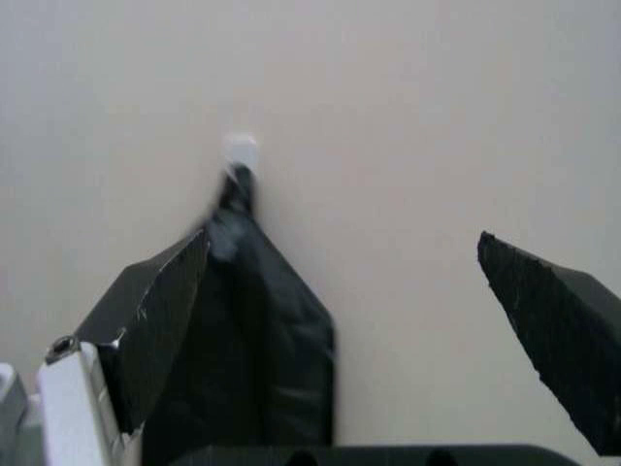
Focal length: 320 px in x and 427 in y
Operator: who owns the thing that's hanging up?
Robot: can't tell who owns it from a photo.
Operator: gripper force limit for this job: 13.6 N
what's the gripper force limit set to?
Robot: it's set to 13.6 N.
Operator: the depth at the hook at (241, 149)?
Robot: approx. 46.8 cm
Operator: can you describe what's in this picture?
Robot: a black, bag-like item hangs from a small white hook on a plain pale wall, with dark gripper fingers at the left and right.
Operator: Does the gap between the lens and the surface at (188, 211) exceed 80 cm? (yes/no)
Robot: no
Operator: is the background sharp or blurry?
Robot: pretty blurry
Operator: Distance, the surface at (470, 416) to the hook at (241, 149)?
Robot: approx. 41.5 cm
